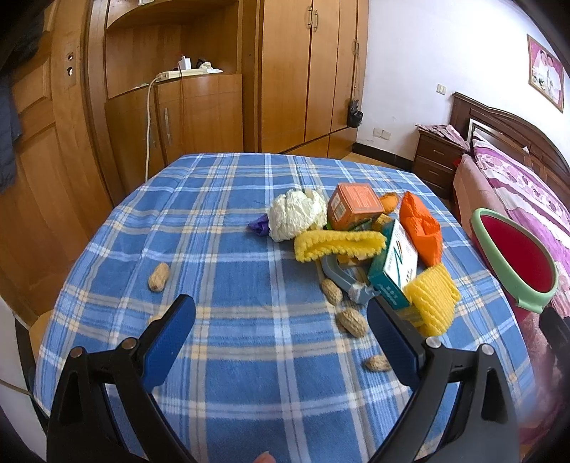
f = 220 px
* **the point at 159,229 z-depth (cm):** 25.1
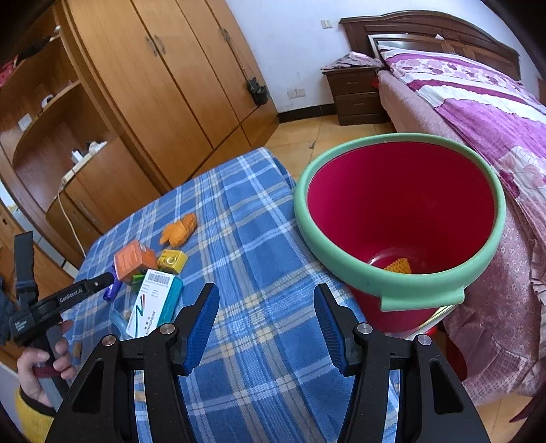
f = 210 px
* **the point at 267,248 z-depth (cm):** 23.0
